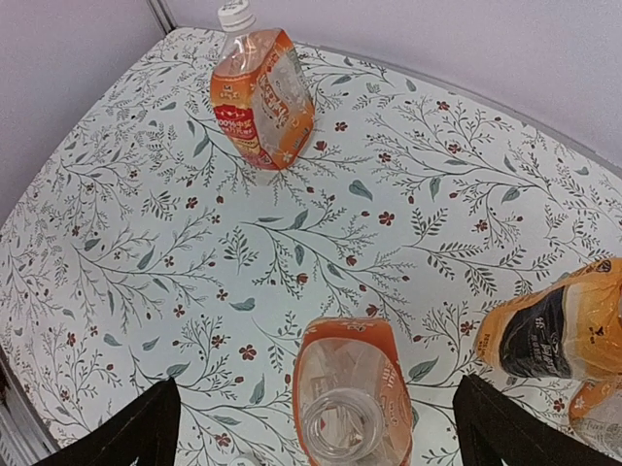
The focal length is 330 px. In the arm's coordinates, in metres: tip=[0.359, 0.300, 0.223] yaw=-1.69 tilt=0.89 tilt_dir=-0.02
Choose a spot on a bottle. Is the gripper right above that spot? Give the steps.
Bottle: at (262, 104)
Where the gripper would land: (328, 394)
Error right in the picture: about -0.060 m
Error up in the picture: about 0.249 m
Picture right, in the arm's axes = (cos(yaw), sin(yaw)) = (cos(-1.69), sin(-1.69)) = (-0.119, -0.993)
Picture up, in the arm's axes = (-sin(yaw), cos(yaw)) = (0.993, -0.119)
Move = error right * picture right + error up * picture up = -0.060 * (-0.119, -0.993) + 0.249 * (0.993, -0.119) = (0.254, 0.030) m
Target = tip + move = (0.359, 0.300) + (0.254, 0.030) = (0.613, 0.330) m
Length of the move = sqrt(0.254^2 + 0.030^2) = 0.256 m
Lined up (within 0.02 m)? 0.256 >= 0.02, so no
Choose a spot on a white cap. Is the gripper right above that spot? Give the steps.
White cap: at (236, 16)
Where the gripper would land: (328, 394)
Error right in the picture: about -0.063 m
Error up in the picture: about 0.275 m
Picture right, in the arm's axes = (cos(yaw), sin(yaw)) = (cos(-1.69), sin(-1.69)) = (-0.119, -0.993)
Picture up, in the arm's axes = (-sin(yaw), cos(yaw)) = (0.993, -0.119)
Move = error right * picture right + error up * picture up = -0.063 * (-0.119, -0.993) + 0.275 * (0.993, -0.119) = (0.281, 0.030) m
Target = tip + move = (0.359, 0.300) + (0.281, 0.030) = (0.640, 0.330) m
Length of the move = sqrt(0.281^2 + 0.030^2) = 0.283 m
Lined up (within 0.02 m)? 0.283 >= 0.02, so no
